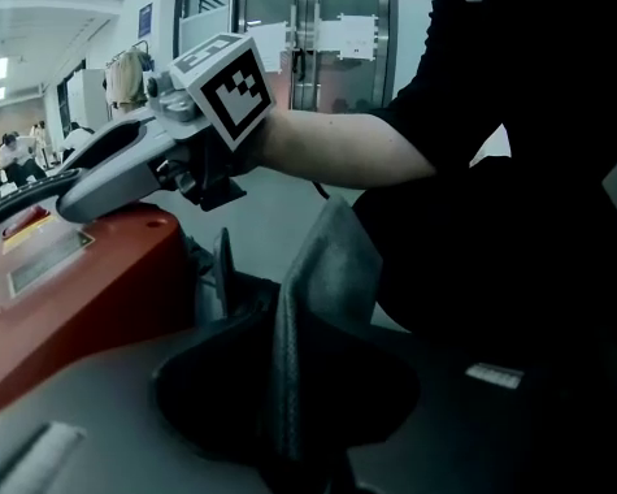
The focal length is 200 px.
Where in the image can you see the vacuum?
[74, 294]

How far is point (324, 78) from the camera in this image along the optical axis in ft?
4.817

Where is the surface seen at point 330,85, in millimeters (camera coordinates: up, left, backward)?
(1516, -256, -1497)

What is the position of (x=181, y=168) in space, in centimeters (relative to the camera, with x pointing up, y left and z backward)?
(6.3, 10.3, -13.1)

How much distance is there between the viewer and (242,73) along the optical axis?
102mm

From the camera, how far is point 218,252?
10.0 cm

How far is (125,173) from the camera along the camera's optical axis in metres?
0.097

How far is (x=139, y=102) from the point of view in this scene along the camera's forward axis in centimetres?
133.0

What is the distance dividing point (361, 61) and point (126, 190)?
211.1 centimetres

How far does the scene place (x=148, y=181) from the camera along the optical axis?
0.116 meters

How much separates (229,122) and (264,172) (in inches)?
62.46

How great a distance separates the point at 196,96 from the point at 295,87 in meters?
2.070

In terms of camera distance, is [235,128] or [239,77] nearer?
[239,77]

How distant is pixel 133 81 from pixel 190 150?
101.15 inches

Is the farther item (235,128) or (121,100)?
(121,100)

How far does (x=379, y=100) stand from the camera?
147.4 cm

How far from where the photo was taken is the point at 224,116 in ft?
0.375
